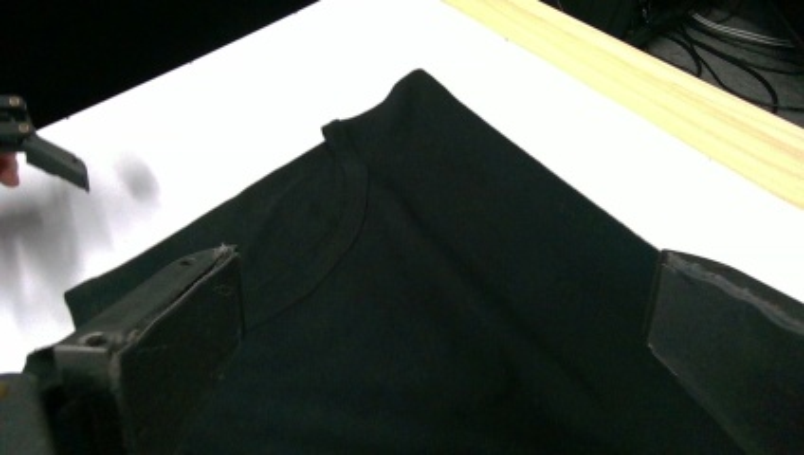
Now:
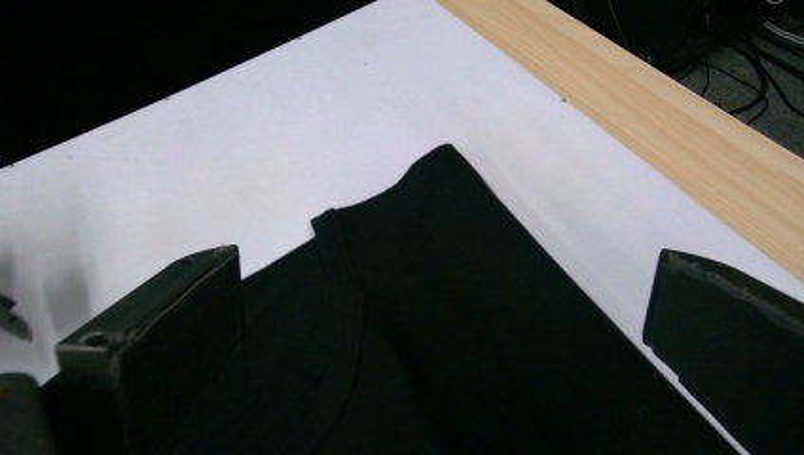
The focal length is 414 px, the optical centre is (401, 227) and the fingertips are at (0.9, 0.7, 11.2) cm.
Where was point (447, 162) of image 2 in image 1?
[422, 83]
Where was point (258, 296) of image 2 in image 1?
[287, 180]
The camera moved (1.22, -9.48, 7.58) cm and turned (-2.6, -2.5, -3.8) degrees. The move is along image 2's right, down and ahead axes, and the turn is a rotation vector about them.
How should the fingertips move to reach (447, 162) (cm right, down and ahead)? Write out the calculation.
Same point in image 1: (422, 83)
Lens distortion: small
Corrected for the turn = (422, 83) rotated by (2.6, 2.5, 3.8) degrees = (451, 63)
Parallax in y = 63 - 162 = -99 px
Pixels from centre = 63 - 227 = -164 px
Depth = (focal length × move down - pixels from centre × move ahead) / parallax = (414 × (-9.48) - (-164) × 7.58) / (-99) = (-3924.72 - (-1243.12)) / (-99) = -2681.6 / (-99) = 27.1 cm
Right of the camera = (x - centre x) × depth / focal length = (447 - 401) × 27.1 / 414 = 3.0 cm
Down from the camera = (y - centre y) × depth / focal length = (162 - 227) × 27.1 / 414 = -4.3 cm
Offset = (right, down, depth) - fingertips = (3.0, -4.3, 27.1) - (0.9, 0.7, 11.2) = (2.1, -5.0, 15.9) cm
Between the fingers? no
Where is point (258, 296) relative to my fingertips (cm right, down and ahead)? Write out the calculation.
Same point in image 1: (287, 180)
Lens distortion: small
Corrected for the turn = (287, 180) rotated by (2.6, 2.5, 3.8) degrees = (309, 155)
Parallax in y = 155 - 296 = -141 px
Pixels from centre = 155 - 227 = -72 px
Depth = (focal length × move down - pixels from centre × move ahead) / parallax = (414 × (-9.48) - (-72) × 7.58) / (-141) = (-3924.72 - (-545.76)) / (-141) = -3378.96 / (-141) = 24.0 cm
Right of the camera = (x - centre x) × depth / focal length = (258 - 401) × 24.0 / 414 = -8.3 cm
Down from the camera = (y - centre y) × depth / focal length = (296 - 227) × 24.0 / 414 = 4.0 cm
Offset = (right, down, depth) - fingertips = (-8.3, 4.0, 24.0) - (0.9, 0.7, 11.2) = (-9.2, 3.3, 12.8) cm
Between the fingers? no
